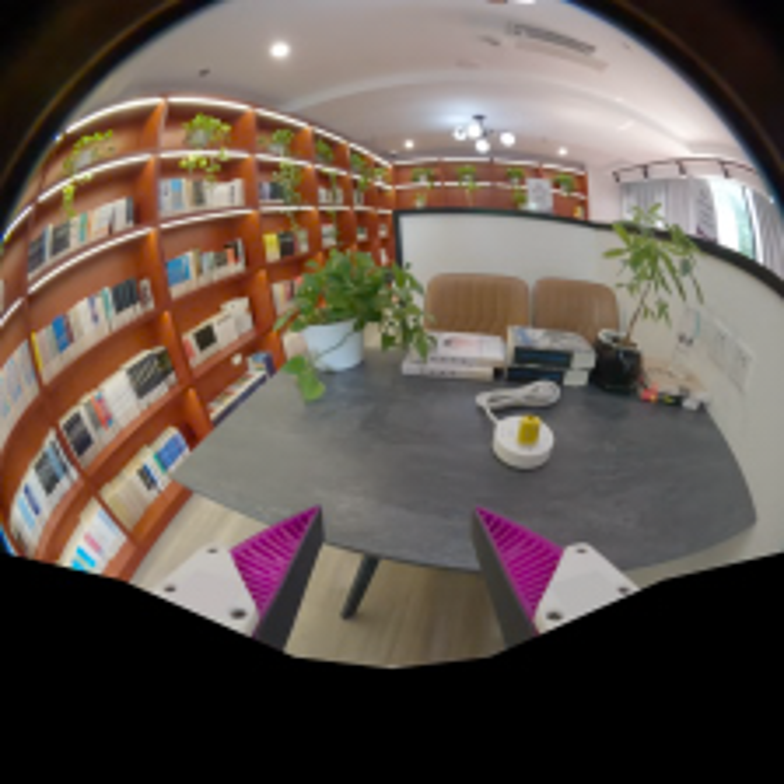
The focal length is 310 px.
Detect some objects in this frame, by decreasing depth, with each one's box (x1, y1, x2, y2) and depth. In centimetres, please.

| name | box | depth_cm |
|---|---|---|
| green potted plant | [553, 175, 578, 196] | 327.9 |
| green potted plant | [315, 136, 336, 164] | 223.7 |
| brown chair | [424, 273, 528, 340] | 113.0 |
| brown chair | [532, 276, 620, 343] | 106.3 |
| white plant pot | [301, 318, 364, 371] | 70.9 |
| green potted plant | [273, 252, 434, 402] | 62.3 |
| book | [508, 326, 595, 371] | 60.3 |
| black plant pot | [592, 329, 640, 396] | 54.8 |
| white cable | [476, 382, 560, 424] | 54.1 |
| white round base | [494, 416, 553, 469] | 43.0 |
| yellow block | [518, 416, 539, 444] | 41.4 |

